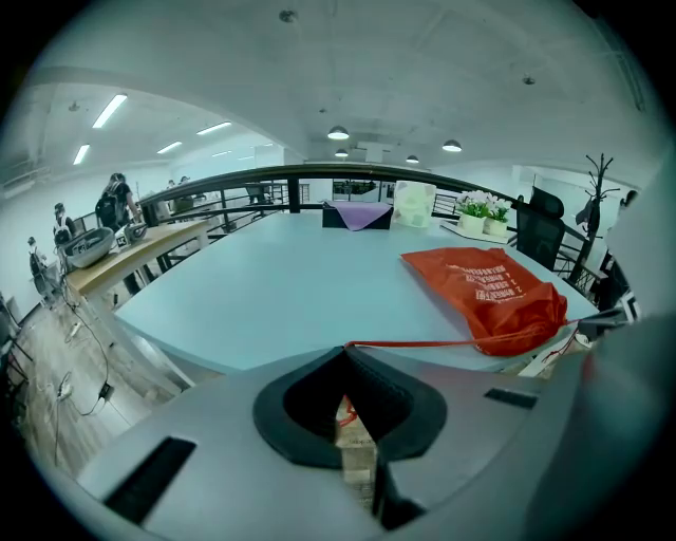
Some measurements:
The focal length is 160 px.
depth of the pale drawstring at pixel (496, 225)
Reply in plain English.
I can't tell, because I don't see any pale drawstring.
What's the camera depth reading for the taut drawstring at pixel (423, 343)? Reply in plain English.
Looking through the camera, the taut drawstring at pixel (423, 343) is about 153 millimeters away.
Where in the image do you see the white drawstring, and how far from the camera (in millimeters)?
I don't see the white drawstring anywhere in the frame.
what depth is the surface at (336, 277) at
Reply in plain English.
The distance from the camera to the surface at (336, 277) is 269 millimeters.
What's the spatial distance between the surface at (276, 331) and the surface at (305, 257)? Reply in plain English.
In the real scene, the surface at (276, 331) and the surface at (305, 257) are separated by 194 millimeters, point to point.
